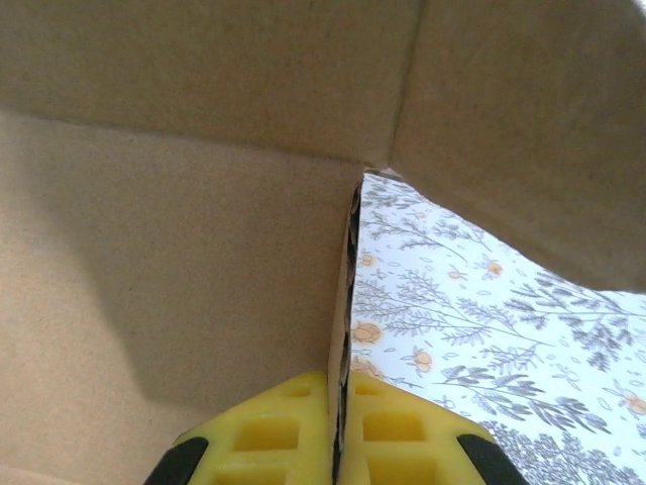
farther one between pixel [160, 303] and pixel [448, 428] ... pixel [160, 303]
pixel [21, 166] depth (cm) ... 8.8
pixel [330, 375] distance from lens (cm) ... 8.3
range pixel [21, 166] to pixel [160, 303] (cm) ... 4.4
